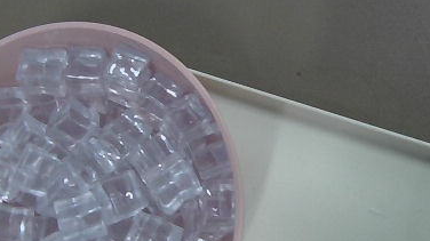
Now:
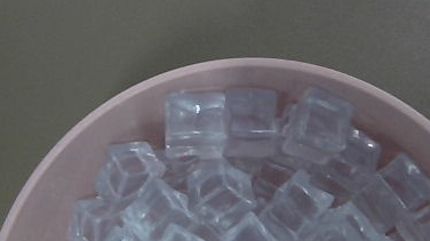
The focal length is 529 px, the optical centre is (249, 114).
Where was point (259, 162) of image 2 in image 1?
[100, 101]
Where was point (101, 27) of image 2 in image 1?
[20, 8]
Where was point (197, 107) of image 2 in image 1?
[45, 59]
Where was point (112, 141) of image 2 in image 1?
out of view
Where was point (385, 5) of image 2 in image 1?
out of view
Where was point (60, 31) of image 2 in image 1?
out of view
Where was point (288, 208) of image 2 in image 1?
[118, 134]
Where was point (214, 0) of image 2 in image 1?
out of view
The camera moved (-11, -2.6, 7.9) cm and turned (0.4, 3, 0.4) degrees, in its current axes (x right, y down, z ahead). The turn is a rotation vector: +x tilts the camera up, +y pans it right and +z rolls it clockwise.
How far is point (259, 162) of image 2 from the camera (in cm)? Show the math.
Same point in image 1: (100, 101)
Lens distortion: small
With the camera's turn undone = (100, 101) rotated by (-0.4, -3, -0.4) degrees = (70, 106)
Shift in x = 70 - 259 = -189 px
Pixels from centre = 70 - 249 = -179 px
Depth = (focal length * move right - pixels from centre * move ahead) / shift = (529 * (-11) - (-179) * 7.9) / (-189) = (-5819 - (-1414.1)) / (-189) = -4404.9 / (-189) = 23.3 cm
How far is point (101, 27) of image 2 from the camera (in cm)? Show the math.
Same point in image 1: (20, 8)
Lens distortion: small
With the camera's turn undone = (20, 8) rotated by (-0.4, -3, -0.4) degrees = (-14, 11)
Shift in x = -14 - 101 = -115 px
Pixels from centre = -14 - 249 = -263 px
Depth = (focal length * move right - pixels from centre * move ahead) / shift = (529 * (-11) - (-263) * 7.9) / (-115) = (-5819 - (-2077.7)) / (-115) = -3741.3 / (-115) = 32.5 cm
